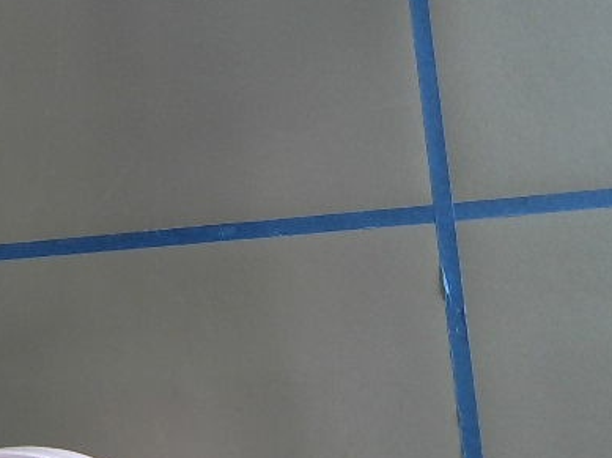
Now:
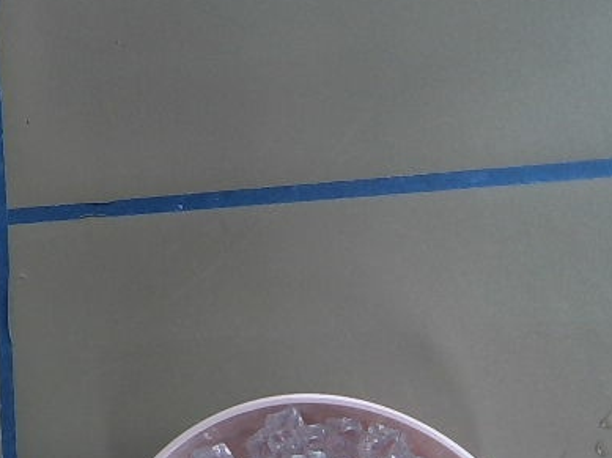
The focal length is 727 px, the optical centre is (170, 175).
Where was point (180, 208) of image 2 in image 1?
out of view
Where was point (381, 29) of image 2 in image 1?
[141, 89]
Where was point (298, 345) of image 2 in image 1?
[61, 393]
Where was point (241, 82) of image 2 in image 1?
[14, 140]
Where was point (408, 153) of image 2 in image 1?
[163, 208]
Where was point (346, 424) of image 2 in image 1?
out of view
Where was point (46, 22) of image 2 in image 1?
out of view
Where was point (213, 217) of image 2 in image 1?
out of view
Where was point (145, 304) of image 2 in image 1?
out of view
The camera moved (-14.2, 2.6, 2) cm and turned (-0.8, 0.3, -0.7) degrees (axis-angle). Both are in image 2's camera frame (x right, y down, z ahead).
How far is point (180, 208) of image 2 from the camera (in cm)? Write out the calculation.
In image 1: out of view, so can't triangulate
Depth by eye ≈ 43.5 cm
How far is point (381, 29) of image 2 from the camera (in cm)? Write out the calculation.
In image 1: (141, 89)
Lens distortion: small
With the camera's turn undone = (141, 89) rotated by (0.8, -0.3, 0.7) degrees = (138, 78)
Parallax in x = 138 - 381 = -243 px
Pixels from centre = 138 - 170 = -32 px
Depth = (focal length · move right - pixels from centre · move ahead) / parallax = (727 · (-14.2) - (-32) · 2) / (-243) = (-10323.4 - (-64)) / (-243) = -10259.4 / (-243) = 42.2 cm
